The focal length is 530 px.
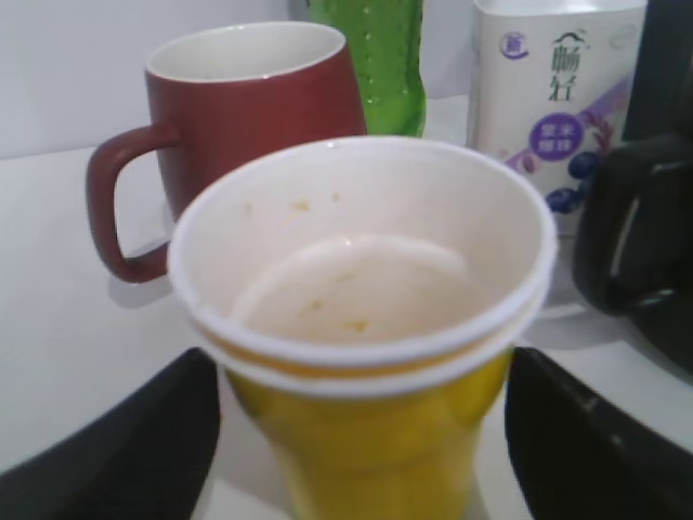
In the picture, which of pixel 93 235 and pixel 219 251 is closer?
pixel 219 251

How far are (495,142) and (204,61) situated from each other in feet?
0.411

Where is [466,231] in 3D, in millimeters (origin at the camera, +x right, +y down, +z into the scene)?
(27, -2, 121)

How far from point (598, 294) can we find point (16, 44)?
0.347 metres

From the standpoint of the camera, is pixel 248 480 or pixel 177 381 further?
pixel 248 480

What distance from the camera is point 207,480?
0.149m

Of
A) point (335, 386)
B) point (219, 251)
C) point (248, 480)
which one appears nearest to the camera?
point (335, 386)

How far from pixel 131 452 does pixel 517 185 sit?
8.4 cm

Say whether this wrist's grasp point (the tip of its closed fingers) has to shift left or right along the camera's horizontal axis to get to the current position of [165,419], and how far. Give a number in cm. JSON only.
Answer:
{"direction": "left", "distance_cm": 3.3}

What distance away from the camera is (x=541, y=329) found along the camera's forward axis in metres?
0.184

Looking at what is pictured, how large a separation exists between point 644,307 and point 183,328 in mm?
156

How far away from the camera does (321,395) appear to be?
77 millimetres

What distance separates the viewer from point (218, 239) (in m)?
0.109

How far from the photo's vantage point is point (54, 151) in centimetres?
35.8

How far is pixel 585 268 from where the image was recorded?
0.151 metres

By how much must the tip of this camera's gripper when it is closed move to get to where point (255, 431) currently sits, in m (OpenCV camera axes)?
(-0.030, 0.022, 0.041)

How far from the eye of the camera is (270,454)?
15.4cm

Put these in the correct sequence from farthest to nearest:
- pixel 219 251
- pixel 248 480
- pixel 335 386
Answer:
1. pixel 248 480
2. pixel 219 251
3. pixel 335 386

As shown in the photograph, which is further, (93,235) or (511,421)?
(93,235)

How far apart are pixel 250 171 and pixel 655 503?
0.093 m

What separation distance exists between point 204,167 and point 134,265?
1.77 inches

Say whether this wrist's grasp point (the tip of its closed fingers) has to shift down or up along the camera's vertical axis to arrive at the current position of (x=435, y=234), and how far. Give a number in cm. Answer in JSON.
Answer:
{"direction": "up", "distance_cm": 3.7}

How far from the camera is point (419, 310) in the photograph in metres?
0.122

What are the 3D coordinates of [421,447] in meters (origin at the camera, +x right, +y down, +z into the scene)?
(0.013, 0.035, 0.092)

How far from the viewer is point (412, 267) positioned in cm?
13.0

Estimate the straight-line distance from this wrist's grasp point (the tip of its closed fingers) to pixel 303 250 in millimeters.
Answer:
37

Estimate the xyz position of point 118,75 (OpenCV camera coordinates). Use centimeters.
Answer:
(-14.5, -10.6, 34.3)
